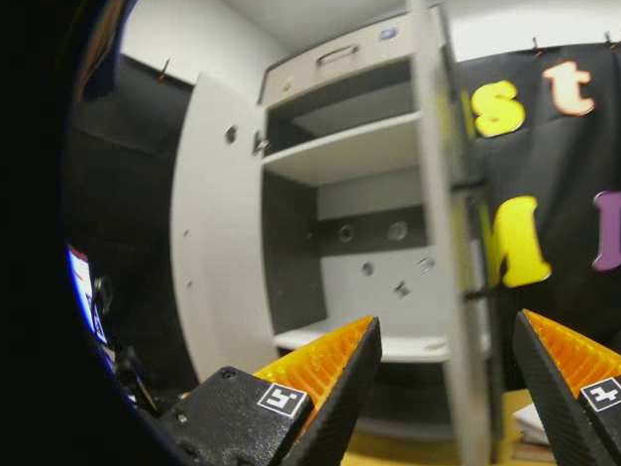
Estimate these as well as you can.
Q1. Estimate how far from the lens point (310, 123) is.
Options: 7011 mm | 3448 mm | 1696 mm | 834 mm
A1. 834 mm

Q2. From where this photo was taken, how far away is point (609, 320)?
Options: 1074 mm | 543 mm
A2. 543 mm

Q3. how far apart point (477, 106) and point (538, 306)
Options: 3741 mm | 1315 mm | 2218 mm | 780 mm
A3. 780 mm

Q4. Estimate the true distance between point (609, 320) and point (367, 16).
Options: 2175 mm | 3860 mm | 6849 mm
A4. 2175 mm

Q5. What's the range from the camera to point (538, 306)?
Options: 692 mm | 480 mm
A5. 692 mm

